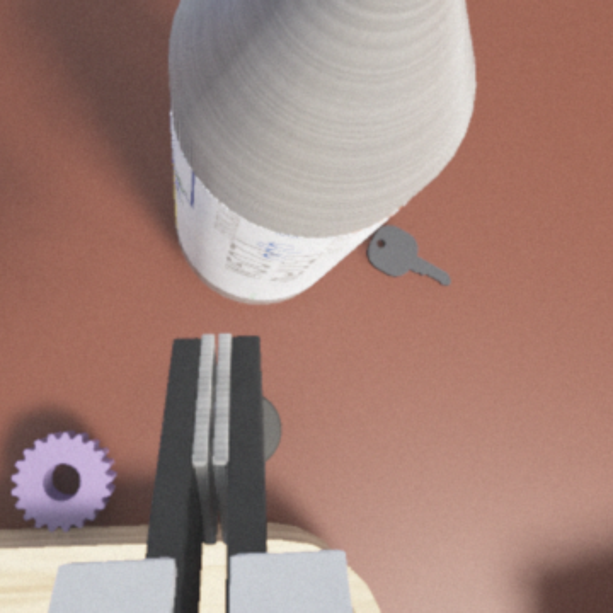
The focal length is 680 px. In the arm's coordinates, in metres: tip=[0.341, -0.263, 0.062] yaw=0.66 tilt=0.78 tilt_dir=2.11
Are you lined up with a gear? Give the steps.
Gear: pixel (45, 491)
Going straight down, the gripper lands at: (203, 384)
Error right in the picture ~ -0.059 m
Error up in the picture ~ -0.037 m
Picture right, in the arm's axes = (cos(yaw), sin(yaw)) = (cos(0.66), sin(0.66)) = (0.790, 0.613)
Picture up, in the arm's axes = (-sin(yaw), cos(yaw)) = (-0.613, 0.790)
Move = error right * picture right + error up * picture up = -0.059 * (0.790, 0.613) + (-0.037) * (-0.613, 0.790) = (-0.024, -0.065) m
Target = tip + move = (0.341, -0.263) + (-0.024, -0.065) = (0.317, -0.328) m
Distance to move = sqrt((-0.024)**2 + (-0.065)**2) = 0.069 m
Lined up (within 0.02 m)? 0.069 >= 0.02, so no
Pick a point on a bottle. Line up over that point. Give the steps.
Bottle: pixel (307, 130)
Going straight down, the gripper lands at: (203, 384)
Error right in the picture ~ 0.017 m
Error up in the picture ~ 0.044 m
Picture right, in the arm's axes = (cos(yaw), sin(yaw)) = (cos(0.66), sin(0.66)) = (0.790, 0.613)
Picture up, in the arm's axes = (-sin(yaw), cos(yaw)) = (-0.613, 0.790)
Move = error right * picture right + error up * picture up = 0.017 * (0.790, 0.613) + 0.044 * (-0.613, 0.790) = (-0.014, 0.045) m
Target = tip + move = (0.341, -0.263) + (-0.014, 0.045) = (0.327, -0.218) m
Distance to move = sqrt((-0.014)**2 + 0.045**2) = 0.047 m
Lined up before the move (within 0.02 m)? 0.047 >= 0.02, so no
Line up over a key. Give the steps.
Key: pixel (401, 256)
Going straight down, the gripper lands at: (203, 384)
Error right in the picture ~ 0.087 m
Error up in the picture ~ 0.052 m
Picture right, in the arm's axes = (cos(yaw), sin(yaw)) = (cos(0.66), sin(0.66)) = (0.790, 0.613)
Picture up, in the arm's axes = (-sin(yaw), cos(yaw)) = (-0.613, 0.790)
Move = error right * picture right + error up * picture up = 0.087 * (0.790, 0.613) + 0.052 * (-0.613, 0.790) = (0.037, 0.094) m
Target = tip + move = (0.341, -0.263) + (0.037, 0.094) = (0.378, -0.169) m
Distance to move = sqrt(0.037**2 + 0.094**2) = 0.101 m
Lined up before the move (within 0.02 m)? 0.101 >= 0.02, so no
